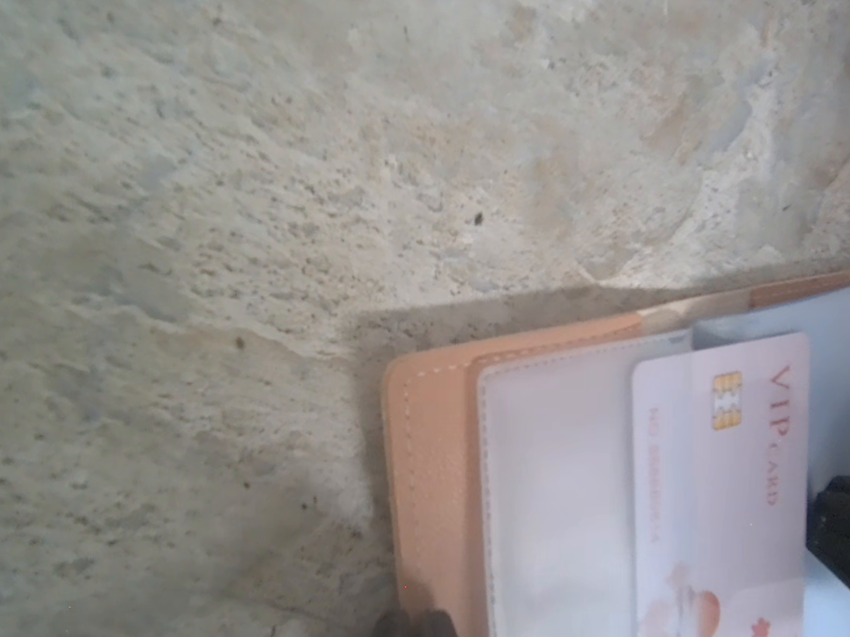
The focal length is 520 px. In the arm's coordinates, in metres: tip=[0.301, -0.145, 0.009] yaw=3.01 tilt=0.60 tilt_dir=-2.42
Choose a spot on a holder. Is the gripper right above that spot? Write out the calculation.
Holder: pixel (432, 457)
Spot straight below the gripper: (402, 628)
Error right in the image ≈ 0.005 m
Error up in the image ≈ 0.030 m
Image right, in the arm's axes = (cos(yaw), sin(yaw)) = (cos(3.01), sin(3.01)) = (-0.991, 0.131)
Image up, in the arm's axes = (-sin(yaw), cos(yaw)) = (-0.131, -0.991)
Move = error right × image right + error up × image up = 0.005 × (-0.991, 0.131) + 0.030 × (-0.131, -0.991) = (-0.009, -0.029) m
New position = tip + move = (0.301, -0.145) + (-0.009, -0.029) = (0.292, -0.174) m
Distance to move = √((-0.009)² + (-0.029)²) = 0.030 m
Lined up (within 0.02 m)? 0.030 ≥ 0.02, so no
